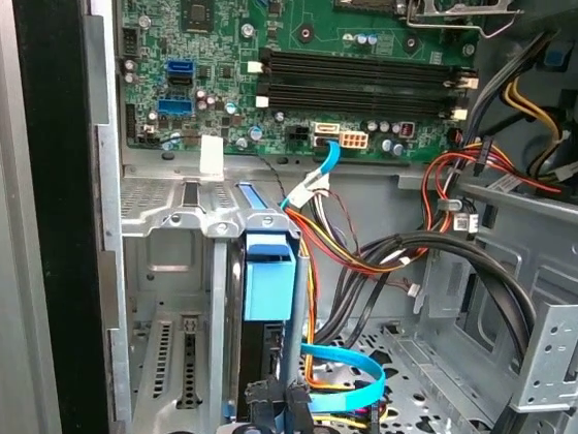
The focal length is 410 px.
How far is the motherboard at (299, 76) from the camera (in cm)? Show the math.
Physical size ≈ 23.9 cm
Edges: (121, 69), (476, 84)
Size in pixels = √((476 - 121)² + (84 - 69)²) = 355 px
Depth = focal length · physical size / size in pixels = 410 · 23.9 / 355 = 27.6 cm
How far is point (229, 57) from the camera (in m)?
0.271
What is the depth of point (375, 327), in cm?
36.8
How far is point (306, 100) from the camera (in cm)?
28.0
